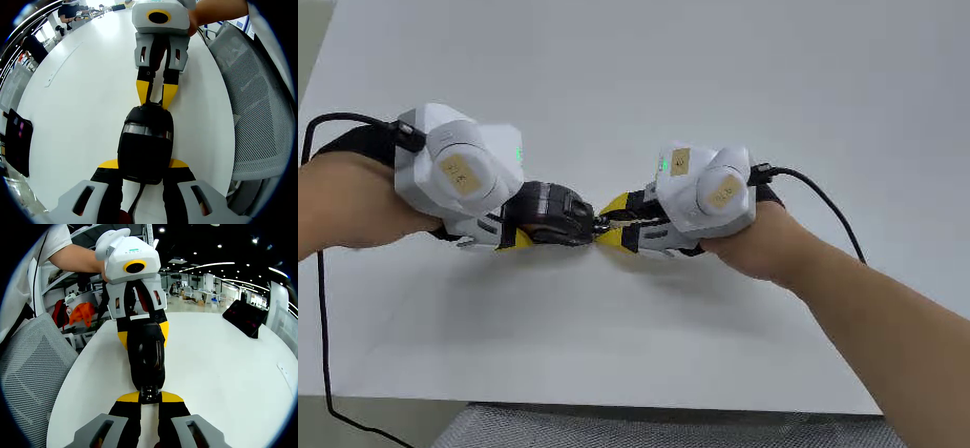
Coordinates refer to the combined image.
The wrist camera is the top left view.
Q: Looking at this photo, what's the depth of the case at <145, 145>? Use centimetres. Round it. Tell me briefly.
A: Depth: 7 centimeters.
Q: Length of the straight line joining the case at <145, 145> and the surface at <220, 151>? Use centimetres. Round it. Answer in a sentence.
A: I get 18 centimeters.
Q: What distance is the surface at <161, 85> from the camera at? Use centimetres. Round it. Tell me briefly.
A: Somewhere near 19 centimeters.
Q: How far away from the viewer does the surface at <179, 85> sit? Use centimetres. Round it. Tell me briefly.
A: Estimated at 19 centimeters.
